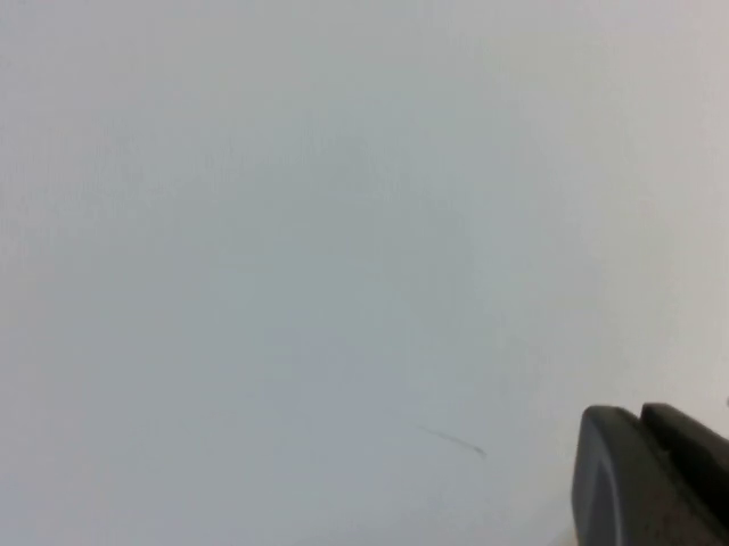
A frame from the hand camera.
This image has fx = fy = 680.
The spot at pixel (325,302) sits four hundred sixty-eight millimetres from the camera.
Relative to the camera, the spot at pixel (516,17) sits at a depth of four hundred seventy-seven millimetres.
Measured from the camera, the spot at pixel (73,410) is four hundred eight millimetres away.
